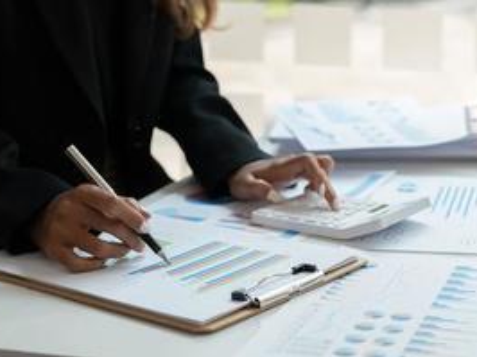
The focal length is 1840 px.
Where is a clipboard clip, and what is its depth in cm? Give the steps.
Location: (280, 289)
Edge pixels: (234, 300), (323, 273)
Span in the image = sqrt((323 - 234)**2 + (300 - 273)**2) = 93 px
Actual span ~ 7.8 cm
Depth = focal length * actual span / span in the image = 1840 * 7.8 / 93 = 154.3 cm
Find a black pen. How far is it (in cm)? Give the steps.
Location: (112, 191)
Edge pixels: (69, 148), (169, 264)
Span in the image = sqrt((169 - 69)**2 + (264 - 148)**2) = 153 px
Actual span ~ 13.9 cm
Depth = focal length * actual span / span in the image = 1840 * 13.9 / 153 = 167.2 cm
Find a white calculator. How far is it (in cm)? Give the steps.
Location: (336, 219)
Edge pixels: (251, 217), (429, 205)
Span in the image = sqrt((429 - 251)**2 + (217 - 205)**2) = 178 px
Actual span ~ 17.1 cm
Depth = focal length * actual span / span in the image = 1840 * 17.1 / 178 = 176.8 cm
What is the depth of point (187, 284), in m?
1.543
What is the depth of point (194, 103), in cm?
206.5
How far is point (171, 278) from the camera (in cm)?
155.9
